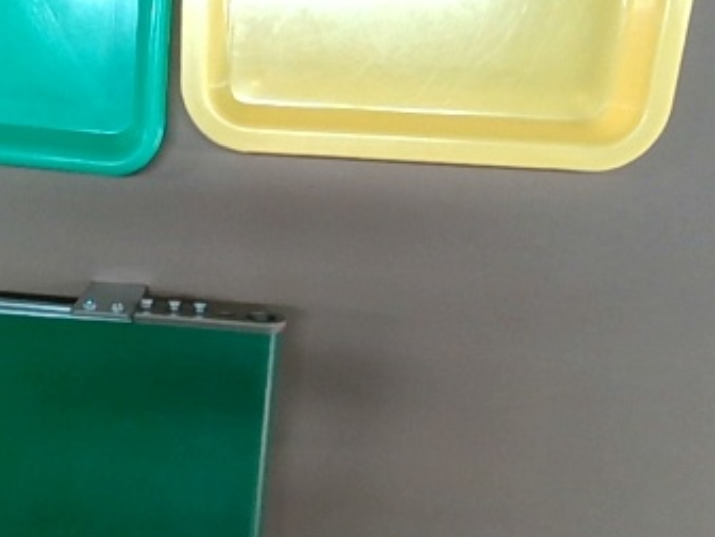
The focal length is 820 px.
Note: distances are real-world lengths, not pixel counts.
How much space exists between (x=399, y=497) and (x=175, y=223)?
0.23m

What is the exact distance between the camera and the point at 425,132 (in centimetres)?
47.3

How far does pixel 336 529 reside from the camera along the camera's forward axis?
0.54m

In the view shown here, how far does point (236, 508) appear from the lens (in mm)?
460

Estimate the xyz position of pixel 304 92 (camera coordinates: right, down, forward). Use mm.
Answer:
(-31, -99, 476)

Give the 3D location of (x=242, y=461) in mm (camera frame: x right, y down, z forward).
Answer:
(-65, 109, 454)

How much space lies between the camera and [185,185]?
0.48m

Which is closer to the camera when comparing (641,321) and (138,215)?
(138,215)

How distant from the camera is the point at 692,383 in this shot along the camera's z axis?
536 millimetres

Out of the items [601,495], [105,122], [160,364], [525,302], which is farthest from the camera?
[601,495]

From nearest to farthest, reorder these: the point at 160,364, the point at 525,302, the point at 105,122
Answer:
1. the point at 160,364
2. the point at 105,122
3. the point at 525,302

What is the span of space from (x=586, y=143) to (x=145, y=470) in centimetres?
30.6

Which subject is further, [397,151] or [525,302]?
[525,302]

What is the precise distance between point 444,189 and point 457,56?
7.5cm

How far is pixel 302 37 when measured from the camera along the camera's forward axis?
0.47 metres

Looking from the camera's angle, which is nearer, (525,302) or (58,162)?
(58,162)

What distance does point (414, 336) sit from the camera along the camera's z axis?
51.3cm

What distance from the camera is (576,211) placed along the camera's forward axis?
504 mm

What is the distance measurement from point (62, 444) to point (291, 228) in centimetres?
18.2

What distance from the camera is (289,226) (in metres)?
0.49

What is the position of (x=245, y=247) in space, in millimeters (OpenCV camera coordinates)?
(-68, -12, 491)

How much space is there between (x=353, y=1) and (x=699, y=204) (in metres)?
0.23

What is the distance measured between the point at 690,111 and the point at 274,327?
0.875 feet
